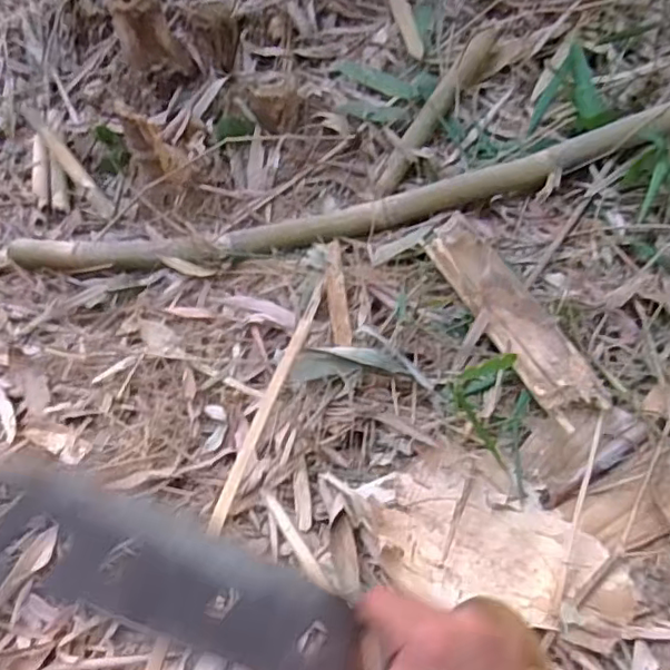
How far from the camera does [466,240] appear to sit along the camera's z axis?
1.308 metres

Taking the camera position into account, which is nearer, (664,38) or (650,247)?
(650,247)

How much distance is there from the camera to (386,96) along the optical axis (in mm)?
1550

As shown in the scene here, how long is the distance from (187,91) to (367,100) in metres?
0.448

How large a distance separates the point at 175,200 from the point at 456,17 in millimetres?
871

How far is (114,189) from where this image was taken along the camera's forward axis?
1630 mm

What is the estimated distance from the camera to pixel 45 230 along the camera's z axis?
157.6cm

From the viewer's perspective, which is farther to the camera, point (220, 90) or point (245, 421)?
point (220, 90)

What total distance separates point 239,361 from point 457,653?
0.920 metres

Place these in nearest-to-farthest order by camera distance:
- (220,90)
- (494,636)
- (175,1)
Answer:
(494,636)
(220,90)
(175,1)

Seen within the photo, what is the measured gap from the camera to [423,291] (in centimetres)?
125.4

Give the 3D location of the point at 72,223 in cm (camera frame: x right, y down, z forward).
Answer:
(-63.4, -27.1, 158.0)

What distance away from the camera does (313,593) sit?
344mm

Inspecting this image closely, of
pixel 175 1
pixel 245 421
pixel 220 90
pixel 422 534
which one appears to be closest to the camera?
pixel 422 534

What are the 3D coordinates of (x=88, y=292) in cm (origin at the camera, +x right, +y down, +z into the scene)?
(-52.4, -9.1, 138.8)

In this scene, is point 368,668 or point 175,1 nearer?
point 368,668

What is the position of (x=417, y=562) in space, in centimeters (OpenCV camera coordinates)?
(11.2, 30.8, 88.3)

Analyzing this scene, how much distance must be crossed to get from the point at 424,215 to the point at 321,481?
0.637 m

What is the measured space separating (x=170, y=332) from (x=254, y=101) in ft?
1.917

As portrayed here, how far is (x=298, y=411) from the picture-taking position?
1.091 m

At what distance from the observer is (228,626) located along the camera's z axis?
0.294 meters

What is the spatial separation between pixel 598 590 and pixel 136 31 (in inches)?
58.94

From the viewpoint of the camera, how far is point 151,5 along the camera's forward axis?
1.529 m
